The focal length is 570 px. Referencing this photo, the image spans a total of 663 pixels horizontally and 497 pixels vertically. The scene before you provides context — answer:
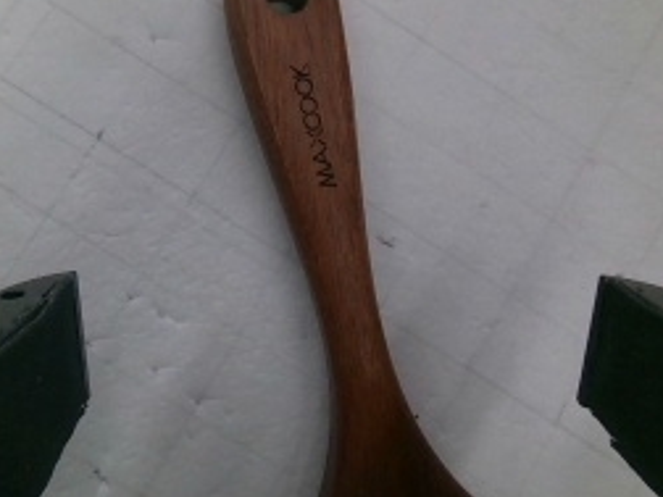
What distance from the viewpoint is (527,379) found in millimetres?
130

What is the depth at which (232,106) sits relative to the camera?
123 millimetres

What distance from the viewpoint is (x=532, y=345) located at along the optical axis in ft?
0.430

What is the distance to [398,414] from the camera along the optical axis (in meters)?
0.099

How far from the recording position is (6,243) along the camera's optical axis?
0.111 meters

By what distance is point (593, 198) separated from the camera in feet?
0.452

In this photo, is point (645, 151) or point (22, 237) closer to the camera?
point (22, 237)

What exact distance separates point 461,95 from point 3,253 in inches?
4.13

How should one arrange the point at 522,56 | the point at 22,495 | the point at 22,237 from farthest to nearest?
the point at 522,56, the point at 22,237, the point at 22,495

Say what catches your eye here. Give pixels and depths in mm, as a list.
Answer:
- dark brown wooden spoon (338, 282): 100 mm

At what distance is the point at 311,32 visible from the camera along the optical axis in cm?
10.3

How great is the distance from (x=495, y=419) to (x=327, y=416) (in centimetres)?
3.8

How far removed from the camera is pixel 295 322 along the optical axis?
0.121m

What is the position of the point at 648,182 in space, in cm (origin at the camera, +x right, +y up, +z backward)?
(7.3, 1.5, -14.1)

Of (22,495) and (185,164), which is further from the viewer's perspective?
(185,164)

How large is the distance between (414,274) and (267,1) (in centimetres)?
6.3

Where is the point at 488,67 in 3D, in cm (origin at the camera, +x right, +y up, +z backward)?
(3.5, 4.1, -13.6)

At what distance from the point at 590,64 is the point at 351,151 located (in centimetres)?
7.3
